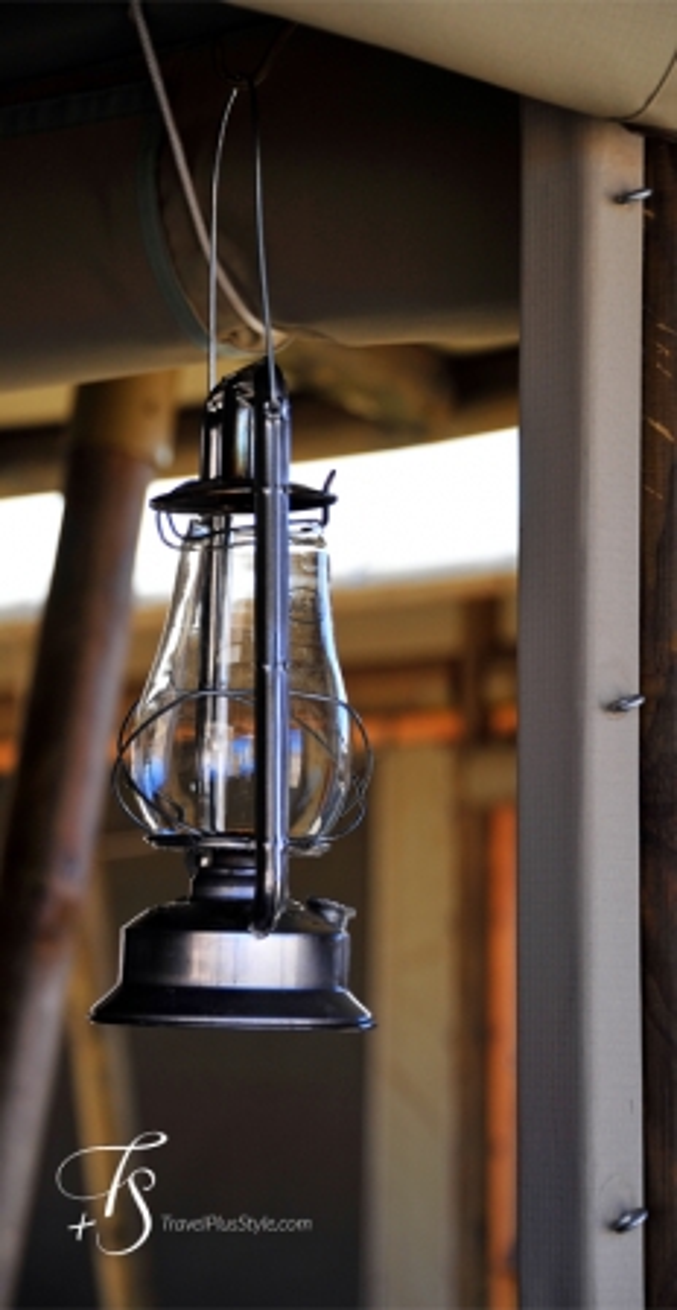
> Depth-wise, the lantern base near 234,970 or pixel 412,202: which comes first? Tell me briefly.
The lantern base near 234,970, by the look of it.
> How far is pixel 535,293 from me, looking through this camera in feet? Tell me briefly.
Approximately 4 feet.
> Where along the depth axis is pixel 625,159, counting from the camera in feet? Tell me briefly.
4 feet from the camera.
